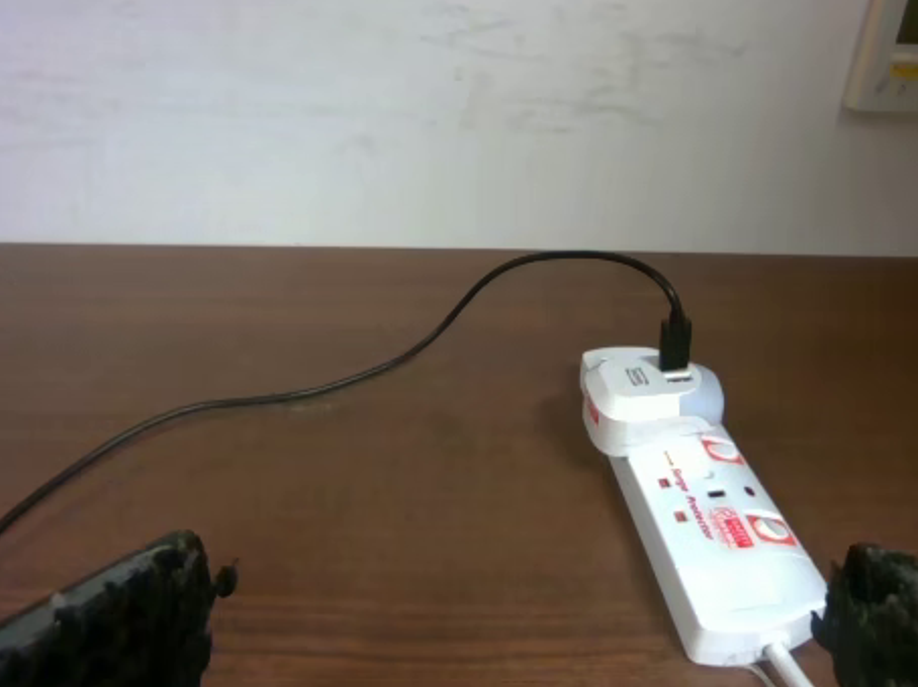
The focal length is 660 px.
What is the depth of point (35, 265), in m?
0.558
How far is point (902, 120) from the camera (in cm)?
58.9
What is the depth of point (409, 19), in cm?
52.4
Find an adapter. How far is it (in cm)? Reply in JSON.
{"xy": [654, 395], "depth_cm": 33.2}
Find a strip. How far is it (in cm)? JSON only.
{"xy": [712, 536], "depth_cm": 29.1}
